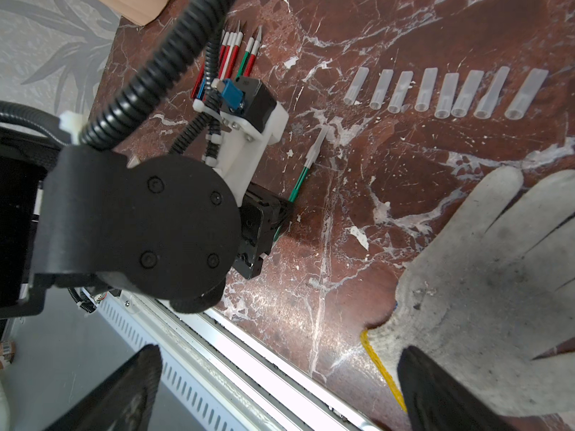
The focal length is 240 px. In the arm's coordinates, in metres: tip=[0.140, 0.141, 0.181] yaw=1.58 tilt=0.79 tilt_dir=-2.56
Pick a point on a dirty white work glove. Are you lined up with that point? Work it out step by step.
Dirty white work glove: at (500, 279)
Going straight down, the gripper lands at: (361, 299)
Gap right in the picture ≈ 0.111 m
Gap up in the picture ≈ 0.023 m
Picture right, in the arm's axes = (cos(yaw), sin(yaw)) = (cos(1.58), sin(1.58)) = (-0.009, 1.000)
Picture up, in the arm's axes = (-sin(yaw), cos(yaw)) = (-1.000, -0.009)
Move = gap right × picture right + gap up × picture up = 0.111 × (-0.009, 1.000) + 0.023 × (-1.000, -0.009) = (-0.024, 0.111) m
Target = tip + move = (0.140, 0.141) + (-0.024, 0.111) = (0.116, 0.252) m
Distance to move = √((-0.024)² + 0.111²) = 0.114 m
Lined up (within 0.02 m)? 0.114 ≥ 0.02, so no
